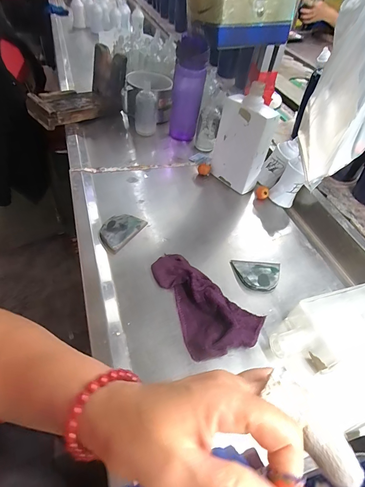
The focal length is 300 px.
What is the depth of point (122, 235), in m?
0.517
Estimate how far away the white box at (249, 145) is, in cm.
61.7
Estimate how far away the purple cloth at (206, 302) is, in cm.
43.9
